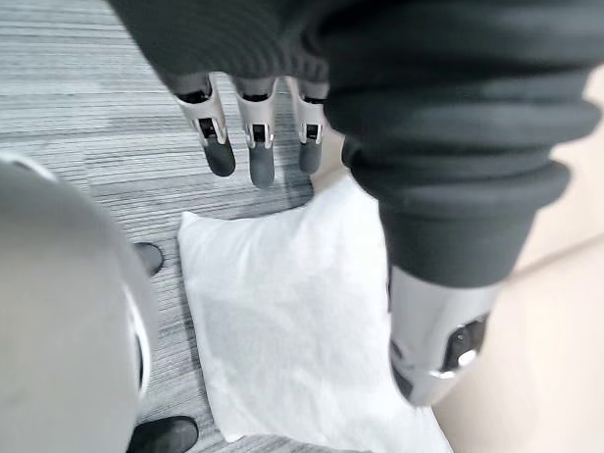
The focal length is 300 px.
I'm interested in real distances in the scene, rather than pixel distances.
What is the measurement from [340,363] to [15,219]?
311 millimetres

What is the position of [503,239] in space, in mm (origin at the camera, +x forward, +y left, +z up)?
(57, -39, -3)

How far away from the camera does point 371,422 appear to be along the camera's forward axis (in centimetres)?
32.8

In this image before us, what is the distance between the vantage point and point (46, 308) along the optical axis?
0.374 feet

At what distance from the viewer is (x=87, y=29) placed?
579mm

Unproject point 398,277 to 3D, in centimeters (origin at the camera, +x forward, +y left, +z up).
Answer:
(7.0, -2.3, -1.2)

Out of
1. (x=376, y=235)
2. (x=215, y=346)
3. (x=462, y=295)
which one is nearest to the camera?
(x=462, y=295)

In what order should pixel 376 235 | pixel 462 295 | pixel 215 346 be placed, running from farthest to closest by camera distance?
1. pixel 215 346
2. pixel 376 235
3. pixel 462 295

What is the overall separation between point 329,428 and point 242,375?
0.545ft

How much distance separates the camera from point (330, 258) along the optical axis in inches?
13.61

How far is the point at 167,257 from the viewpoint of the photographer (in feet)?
1.839

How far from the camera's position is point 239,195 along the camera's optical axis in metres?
0.648

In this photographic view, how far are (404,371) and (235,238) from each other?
17.33 inches

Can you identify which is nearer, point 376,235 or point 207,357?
point 376,235

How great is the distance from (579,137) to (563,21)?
2.4 cm

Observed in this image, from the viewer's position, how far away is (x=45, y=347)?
111 millimetres

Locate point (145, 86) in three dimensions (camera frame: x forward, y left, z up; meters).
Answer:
(0.609, 0.312, 0.278)

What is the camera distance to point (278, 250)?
39.4 centimetres

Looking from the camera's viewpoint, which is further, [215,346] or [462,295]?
[215,346]

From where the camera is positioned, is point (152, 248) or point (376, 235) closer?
point (376, 235)

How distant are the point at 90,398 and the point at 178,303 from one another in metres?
0.453

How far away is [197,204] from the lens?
1.992ft

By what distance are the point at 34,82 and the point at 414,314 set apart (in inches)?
28.68
